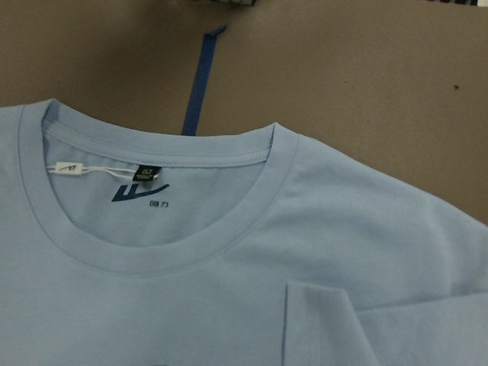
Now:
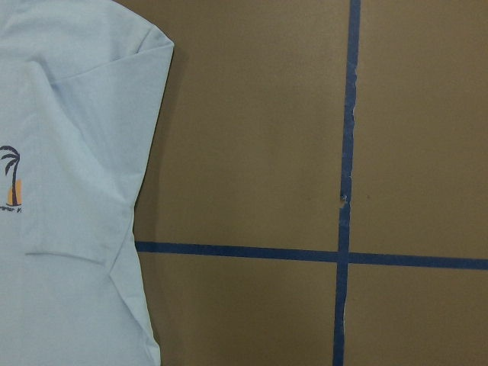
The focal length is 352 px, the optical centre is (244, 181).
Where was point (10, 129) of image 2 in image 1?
out of view
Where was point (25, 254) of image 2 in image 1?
out of view
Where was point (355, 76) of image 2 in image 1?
out of view
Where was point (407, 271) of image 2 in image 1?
out of view
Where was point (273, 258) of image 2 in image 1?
out of view
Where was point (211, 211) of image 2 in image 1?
out of view
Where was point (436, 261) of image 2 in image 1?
out of view
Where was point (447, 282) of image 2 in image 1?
out of view
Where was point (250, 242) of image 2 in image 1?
out of view
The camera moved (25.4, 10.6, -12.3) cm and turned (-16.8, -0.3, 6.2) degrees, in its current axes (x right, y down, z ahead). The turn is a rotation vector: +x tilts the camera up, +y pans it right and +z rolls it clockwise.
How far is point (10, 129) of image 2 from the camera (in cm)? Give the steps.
Same point in image 1: out of view, so can't triangulate
Depth ≈ 34.2 cm
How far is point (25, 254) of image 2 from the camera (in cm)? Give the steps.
Same point in image 1: out of view, so can't triangulate
Depth ≈ 33.7 cm
